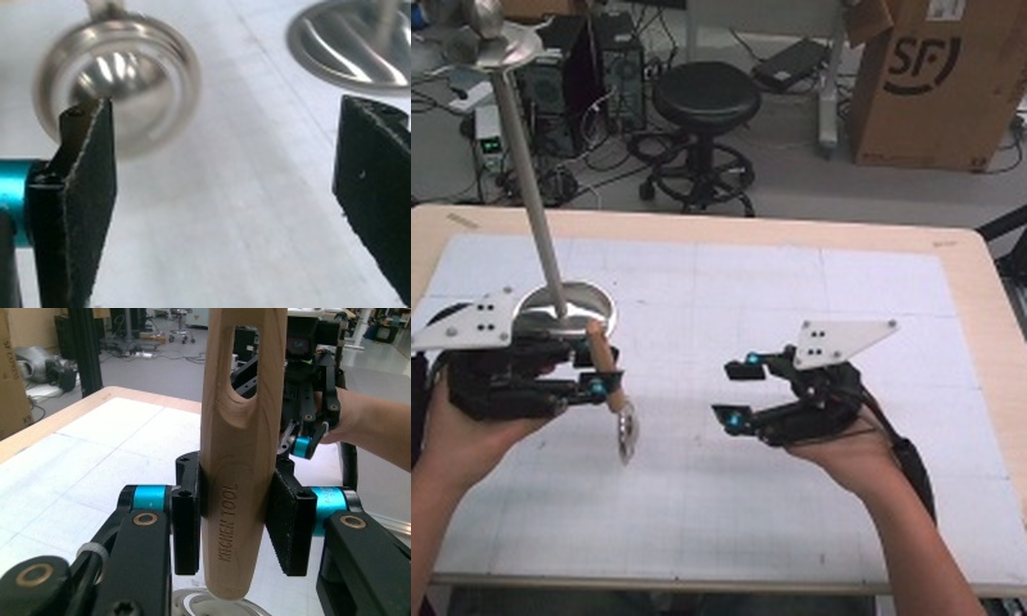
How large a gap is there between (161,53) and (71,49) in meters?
0.04

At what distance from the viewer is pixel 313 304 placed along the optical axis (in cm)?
23.7

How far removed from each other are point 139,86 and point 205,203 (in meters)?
0.10

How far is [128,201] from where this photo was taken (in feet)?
0.94

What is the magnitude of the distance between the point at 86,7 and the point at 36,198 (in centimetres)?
43.6

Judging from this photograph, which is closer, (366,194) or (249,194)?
(366,194)

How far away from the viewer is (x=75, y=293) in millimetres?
77

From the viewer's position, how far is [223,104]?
34.6 cm

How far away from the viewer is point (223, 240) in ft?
0.87

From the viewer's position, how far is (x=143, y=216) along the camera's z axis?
278mm

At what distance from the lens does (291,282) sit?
0.807 ft

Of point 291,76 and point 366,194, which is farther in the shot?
point 291,76

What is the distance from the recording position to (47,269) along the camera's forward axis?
74 millimetres

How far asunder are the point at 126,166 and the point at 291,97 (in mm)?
129

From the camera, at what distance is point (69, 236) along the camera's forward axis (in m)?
0.07

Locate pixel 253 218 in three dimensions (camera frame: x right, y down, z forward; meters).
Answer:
(0.026, 0.036, 0.274)

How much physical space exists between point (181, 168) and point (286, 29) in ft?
0.58

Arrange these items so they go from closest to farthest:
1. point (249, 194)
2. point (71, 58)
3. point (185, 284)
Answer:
point (71, 58) < point (185, 284) < point (249, 194)

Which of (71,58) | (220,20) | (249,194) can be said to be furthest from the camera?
(220,20)

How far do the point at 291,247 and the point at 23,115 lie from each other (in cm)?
21.8

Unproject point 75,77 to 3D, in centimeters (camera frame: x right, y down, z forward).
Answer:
(-5.4, -3.1, 19.2)

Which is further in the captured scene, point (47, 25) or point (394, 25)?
point (47, 25)

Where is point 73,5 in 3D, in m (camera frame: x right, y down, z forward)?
(-0.136, -0.153, 0.474)
